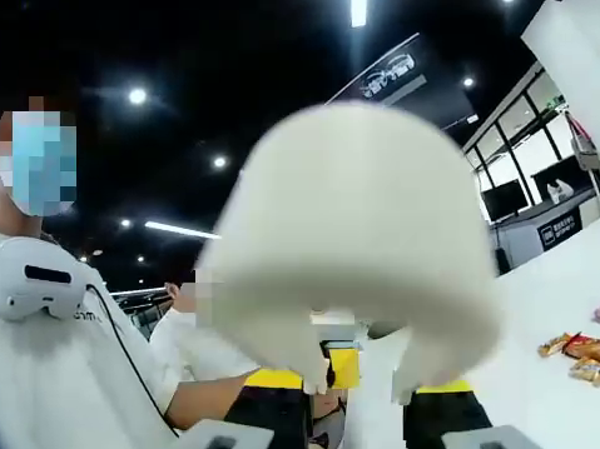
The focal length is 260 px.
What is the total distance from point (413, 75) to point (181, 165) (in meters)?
3.174

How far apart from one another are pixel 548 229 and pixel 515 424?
83.14 inches

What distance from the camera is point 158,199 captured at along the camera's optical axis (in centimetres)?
360.0

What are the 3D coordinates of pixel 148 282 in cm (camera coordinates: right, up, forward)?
(-329.8, -111.6, 488.0)

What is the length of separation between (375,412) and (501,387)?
0.499 ft

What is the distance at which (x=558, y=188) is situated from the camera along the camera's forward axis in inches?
55.26

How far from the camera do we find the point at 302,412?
0.067m

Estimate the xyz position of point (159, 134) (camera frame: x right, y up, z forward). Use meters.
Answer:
(-1.615, 1.011, 2.547)

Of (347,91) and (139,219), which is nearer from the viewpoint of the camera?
(347,91)

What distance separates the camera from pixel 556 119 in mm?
1911

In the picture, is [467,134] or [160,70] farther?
[467,134]

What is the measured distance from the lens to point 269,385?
0.083 metres

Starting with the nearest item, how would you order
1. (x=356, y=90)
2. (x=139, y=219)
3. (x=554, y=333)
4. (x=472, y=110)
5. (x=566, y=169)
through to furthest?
(x=554, y=333) → (x=472, y=110) → (x=356, y=90) → (x=566, y=169) → (x=139, y=219)

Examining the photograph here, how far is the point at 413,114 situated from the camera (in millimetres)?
670

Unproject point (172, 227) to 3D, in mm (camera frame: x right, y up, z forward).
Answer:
(-2258, -4, 4248)

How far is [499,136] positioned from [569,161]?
1.899m

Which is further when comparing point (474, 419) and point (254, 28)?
point (254, 28)

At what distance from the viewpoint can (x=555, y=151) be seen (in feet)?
6.964

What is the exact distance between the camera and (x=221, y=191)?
4069 millimetres

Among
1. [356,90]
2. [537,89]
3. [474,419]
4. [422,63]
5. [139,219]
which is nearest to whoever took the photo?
[474,419]

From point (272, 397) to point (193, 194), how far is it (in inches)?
163.86

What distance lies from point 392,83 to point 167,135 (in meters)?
2.686

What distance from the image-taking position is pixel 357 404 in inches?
11.17
